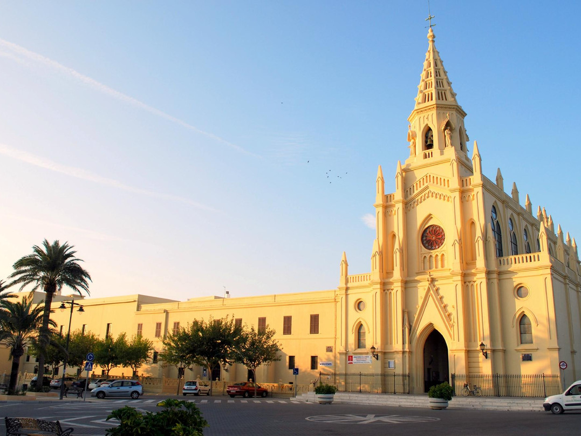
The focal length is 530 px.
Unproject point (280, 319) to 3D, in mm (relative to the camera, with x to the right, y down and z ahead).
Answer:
(-834, 8712, 45438)

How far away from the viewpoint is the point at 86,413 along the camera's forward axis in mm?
22364

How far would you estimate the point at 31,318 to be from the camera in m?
34.0

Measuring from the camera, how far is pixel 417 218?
3887 cm

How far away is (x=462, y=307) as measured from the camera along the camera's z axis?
3381cm

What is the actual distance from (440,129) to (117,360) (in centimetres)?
3458

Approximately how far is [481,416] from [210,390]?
78.9ft

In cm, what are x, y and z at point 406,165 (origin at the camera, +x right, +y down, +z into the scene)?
(906, -410, 4118)

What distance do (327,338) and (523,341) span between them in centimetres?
1526

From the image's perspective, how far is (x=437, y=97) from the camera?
4290 cm

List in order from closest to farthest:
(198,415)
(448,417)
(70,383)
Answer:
(198,415)
(448,417)
(70,383)

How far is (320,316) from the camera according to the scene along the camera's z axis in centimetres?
4322

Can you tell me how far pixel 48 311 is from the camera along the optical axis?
3479cm

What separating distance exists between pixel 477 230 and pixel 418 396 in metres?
11.5

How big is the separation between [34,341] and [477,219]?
30.1 meters

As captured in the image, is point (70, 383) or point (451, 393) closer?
point (451, 393)

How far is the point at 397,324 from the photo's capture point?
3665 cm

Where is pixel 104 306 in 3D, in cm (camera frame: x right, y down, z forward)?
(-2100, 1005, 5973)

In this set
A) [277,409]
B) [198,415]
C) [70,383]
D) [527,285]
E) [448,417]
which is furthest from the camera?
[70,383]

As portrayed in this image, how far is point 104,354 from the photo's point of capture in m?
47.8

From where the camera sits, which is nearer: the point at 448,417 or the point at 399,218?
the point at 448,417

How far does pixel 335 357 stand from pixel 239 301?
37.2 ft

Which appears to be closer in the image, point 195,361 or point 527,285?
point 527,285
